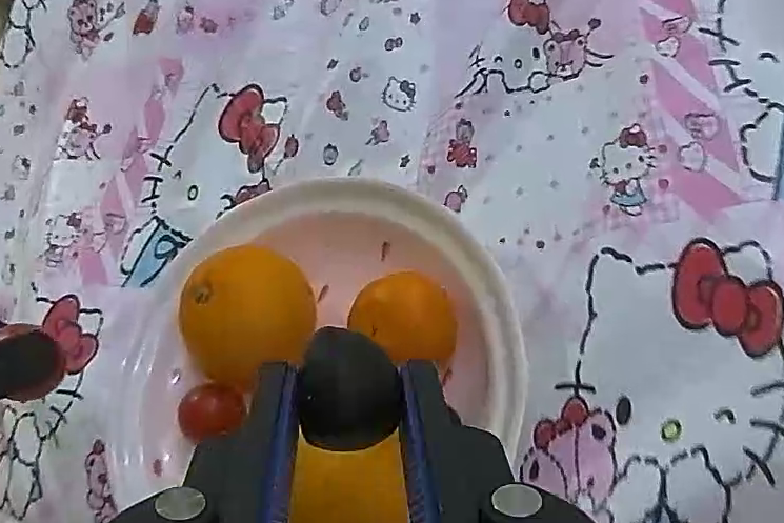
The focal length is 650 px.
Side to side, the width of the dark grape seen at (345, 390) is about 1.9 cm.
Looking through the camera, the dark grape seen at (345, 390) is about 11.1 cm away.
